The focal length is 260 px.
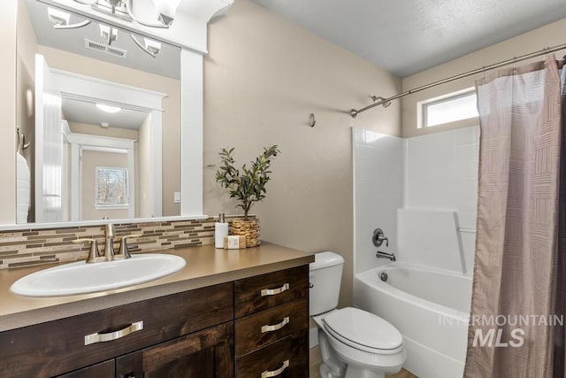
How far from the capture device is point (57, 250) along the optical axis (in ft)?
3.55

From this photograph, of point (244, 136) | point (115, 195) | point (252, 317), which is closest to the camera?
point (252, 317)

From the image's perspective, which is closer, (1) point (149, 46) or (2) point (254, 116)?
(1) point (149, 46)

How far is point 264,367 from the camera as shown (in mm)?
1052

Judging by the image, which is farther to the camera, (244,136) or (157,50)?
(244,136)

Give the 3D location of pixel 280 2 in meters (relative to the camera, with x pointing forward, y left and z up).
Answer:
(1.71, 0.01, 1.23)

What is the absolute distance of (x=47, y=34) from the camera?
1.13 meters

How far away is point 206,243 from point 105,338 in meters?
0.75

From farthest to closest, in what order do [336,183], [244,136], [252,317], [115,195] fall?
[336,183] > [244,136] > [115,195] > [252,317]

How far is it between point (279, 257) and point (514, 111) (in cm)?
139

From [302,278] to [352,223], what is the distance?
1.22 m

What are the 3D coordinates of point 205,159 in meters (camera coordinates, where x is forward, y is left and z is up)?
(1.51, 0.45, 0.17)

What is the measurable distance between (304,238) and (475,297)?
1057mm

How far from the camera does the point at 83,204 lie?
118 cm

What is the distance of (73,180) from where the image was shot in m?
1.18

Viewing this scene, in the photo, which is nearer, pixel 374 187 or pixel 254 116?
pixel 254 116

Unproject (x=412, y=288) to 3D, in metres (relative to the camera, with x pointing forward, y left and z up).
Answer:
(2.45, -1.22, -0.93)

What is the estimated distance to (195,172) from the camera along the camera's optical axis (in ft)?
4.79

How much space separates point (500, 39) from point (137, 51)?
2687 mm

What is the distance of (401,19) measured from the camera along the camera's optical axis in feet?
6.09

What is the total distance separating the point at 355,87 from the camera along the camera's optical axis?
2342 millimetres

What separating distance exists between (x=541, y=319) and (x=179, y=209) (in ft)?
6.07

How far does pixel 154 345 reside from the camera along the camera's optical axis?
0.80 m
